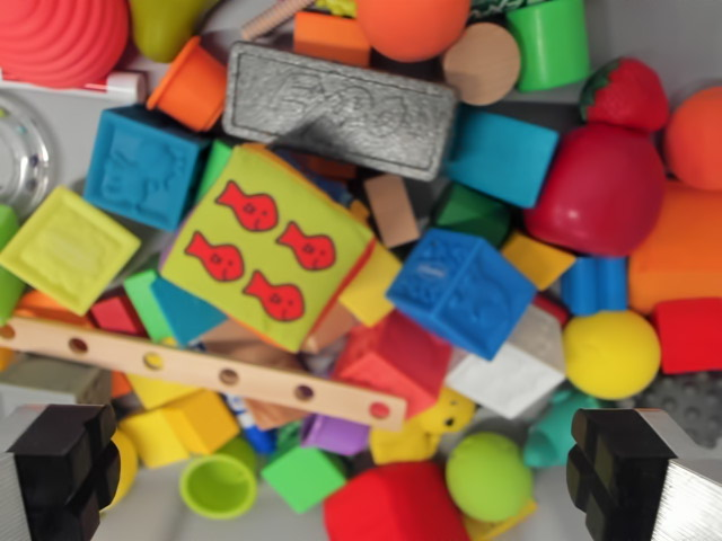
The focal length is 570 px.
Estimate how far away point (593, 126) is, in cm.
33.5
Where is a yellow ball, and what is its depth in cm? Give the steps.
Pixel: (613, 352)
Edges: (609, 313), (617, 399)
Size in the image = sqrt((617 - 609)**2 + (399 - 313)**2) = 86 px
Physical size ~ 5.7 cm
Depth = focal length * physical size / size in the image = 570 * 5.7 / 86 = 37.8 cm
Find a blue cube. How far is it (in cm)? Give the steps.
Pixel: (457, 286)
Edges: (410, 254), (515, 324)
Size in the image = sqrt((515 - 410)**2 + (324 - 254)**2) = 126 px
Physical size ~ 7.6 cm
Depth = focal length * physical size / size in the image = 570 * 7.6 / 126 = 34.4 cm
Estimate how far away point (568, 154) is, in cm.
32.8
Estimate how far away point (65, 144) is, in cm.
37.7
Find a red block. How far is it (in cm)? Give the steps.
Pixel: (395, 502)
Edges: (325, 501), (451, 501)
Size in the image = 451 - 325 = 126 px
Physical size ~ 9.4 cm
Depth = focal length * physical size / size in the image = 570 * 9.4 / 126 = 42.5 cm
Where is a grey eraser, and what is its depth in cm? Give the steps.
Pixel: (372, 118)
Edges: (227, 88), (450, 136)
Size in the image = sqrt((450 - 227)**2 + (136 - 88)**2) = 228 px
Physical size ~ 12.6 cm
Depth = focal length * physical size / size in the image = 570 * 12.6 / 228 = 31.5 cm
